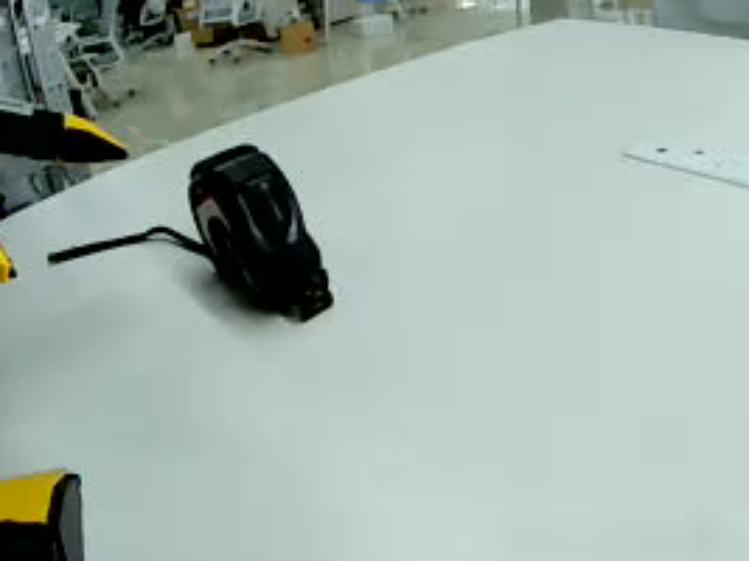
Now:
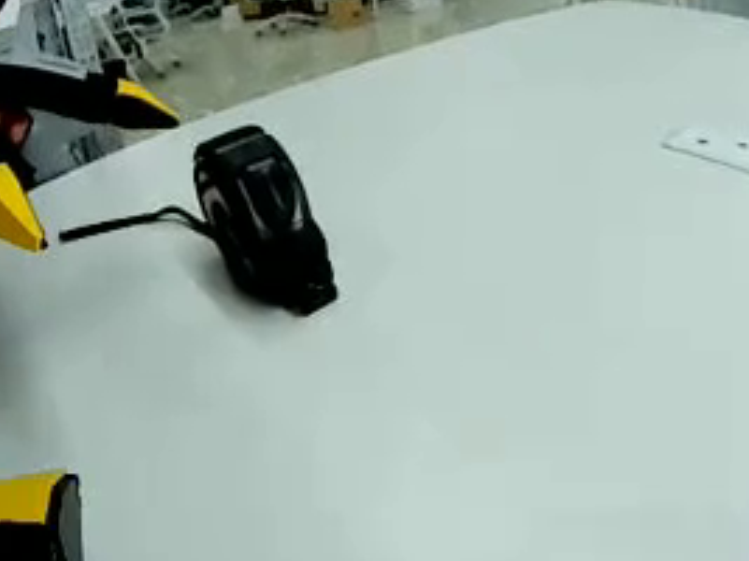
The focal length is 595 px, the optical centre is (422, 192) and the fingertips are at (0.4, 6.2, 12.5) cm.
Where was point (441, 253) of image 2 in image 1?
[428, 262]
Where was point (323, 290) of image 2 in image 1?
[320, 297]
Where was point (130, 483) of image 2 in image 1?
[126, 495]
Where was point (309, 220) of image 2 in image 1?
[304, 232]
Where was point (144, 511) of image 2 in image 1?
[139, 522]
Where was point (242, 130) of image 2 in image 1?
[237, 149]
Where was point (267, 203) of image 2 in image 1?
[266, 216]
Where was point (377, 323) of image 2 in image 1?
[369, 334]
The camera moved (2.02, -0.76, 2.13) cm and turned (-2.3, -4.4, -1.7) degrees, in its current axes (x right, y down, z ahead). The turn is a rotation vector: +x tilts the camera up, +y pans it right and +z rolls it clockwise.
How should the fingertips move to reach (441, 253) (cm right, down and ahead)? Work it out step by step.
In image 1: (428, 262)
Lens distortion: small
Without the rotation = (428, 262) rotated by (2.3, 4.4, 1.7) degrees = (472, 239)
Parallax in x = 472 − 441 = 31 px
Pixels from centre = 472 − 422 = 50 px
Depth = (focal length × move right − pixels from centre × move ahead) ÷ parallax = (595 × 2.02 − 50 × 2.13) ÷ 31 = (1201.9 − 106.5) ÷ 31 = 1095.4 ÷ 31 = 35.3 cm
Right of the camera = (x − centre x) × depth ÷ focal length = (441 − 422) × 35.3 ÷ 595 = 1.1 cm
Down from the camera = (y − centre y) × depth ÷ focal length = (253 − 192) × 35.3 ÷ 595 = 3.6 cm
From the fingertips = (right, down, depth) − fingertips = (1.1, 3.6, 35.3) − (0.4, 6.2, 12.5) = (0.7, -2.6, 22.8) cm
Would the fingertips close on that exact spot? no
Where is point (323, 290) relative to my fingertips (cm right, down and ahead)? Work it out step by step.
In image 1: (320, 297)
Lens distortion: small
Without the rotation = (320, 297) rotated by (2.3, 4.4, 1.7) degrees = (364, 269)
Parallax in x = 364 − 323 = 41 px
Pixels from centre = 364 − 422 = -58 px
Depth = (focal length × move right − pixels from centre × move ahead) ÷ parallax = (595 × 2.02 − (-58) × 2.13) ÷ 41 = (1201.9 − (-123.54)) ÷ 41 = 1325.44 ÷ 41 = 32.3 cm
Right of the camera ≈ -5.5 cm
Down from the camera ≈ 5.4 cm
From the fingertips = (right, down, depth) − fingertips = (-5.5, 5.4, 32.3) − (0.4, 6.2, 12.5) = (-5.9, -0.8, 19.8) cm
Would the fingertips close on that exact spot? no
